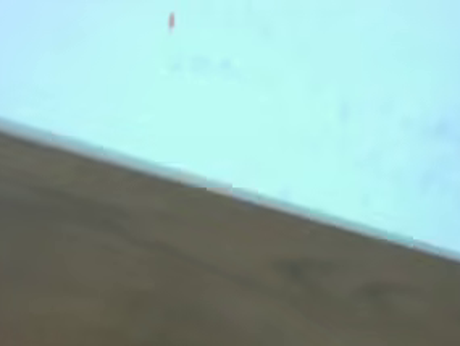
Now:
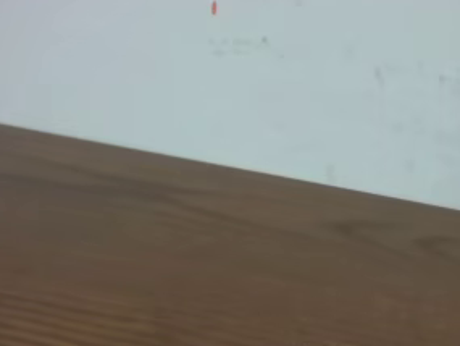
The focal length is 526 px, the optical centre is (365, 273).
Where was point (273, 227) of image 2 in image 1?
[220, 267]
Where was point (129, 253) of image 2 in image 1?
[65, 300]
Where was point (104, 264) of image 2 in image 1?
[37, 315]
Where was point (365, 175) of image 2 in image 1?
[323, 204]
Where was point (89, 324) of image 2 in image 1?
out of view
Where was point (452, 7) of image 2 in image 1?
[424, 55]
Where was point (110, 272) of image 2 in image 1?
[43, 326]
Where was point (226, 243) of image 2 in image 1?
[168, 288]
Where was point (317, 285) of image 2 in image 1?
out of view
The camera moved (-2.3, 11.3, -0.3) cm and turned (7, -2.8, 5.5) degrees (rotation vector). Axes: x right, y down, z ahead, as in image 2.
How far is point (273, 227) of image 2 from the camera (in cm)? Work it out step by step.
Match in image 1: (220, 267)
Lens distortion: small
With the camera's turn undone = (220, 267) rotated by (-7, 2.8, -5.5) degrees = (249, 344)
Shift in y = 344 − 227 = 117 px
Pixels from centre = 344 − 273 = 71 px
Depth = (focal length × move down − pixels from centre × move ahead) / shift = (526 × 11.3 − 71 × (-0.3)) / 117 = (5943.8 − (-21.3)) / 117 = 5965.1 / 117 = 51.0 cm
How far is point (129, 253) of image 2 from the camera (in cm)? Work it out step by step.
Match in image 1: (65, 300)
Lens distortion: small
With the camera's turn undone = (65, 300) rotated by (-7, 2.8, -5.5) degrees = (100, 391)
Shift in y = 391 − 253 = 138 px
Pixels from centre = 391 − 273 = 118 px
Depth = (focal length × move down − pixels from centre × move ahead) / shift = (526 × 11.3 − 118 × (-0.3)) / 138 = (5943.8 − (-35.4)) / 138 = 5979.2 / 138 = 43.3 cm
